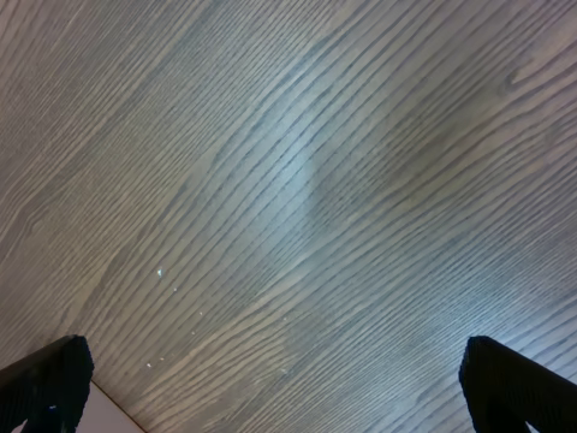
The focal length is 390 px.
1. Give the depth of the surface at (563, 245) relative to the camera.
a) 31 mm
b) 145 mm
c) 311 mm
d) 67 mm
c) 311 mm
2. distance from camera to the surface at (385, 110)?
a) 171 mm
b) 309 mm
b) 309 mm
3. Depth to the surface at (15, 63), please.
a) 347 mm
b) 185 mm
a) 347 mm
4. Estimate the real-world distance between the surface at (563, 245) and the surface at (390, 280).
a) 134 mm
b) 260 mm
a) 134 mm
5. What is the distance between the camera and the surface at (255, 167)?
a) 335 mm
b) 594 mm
a) 335 mm
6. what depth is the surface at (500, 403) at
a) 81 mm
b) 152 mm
a) 81 mm
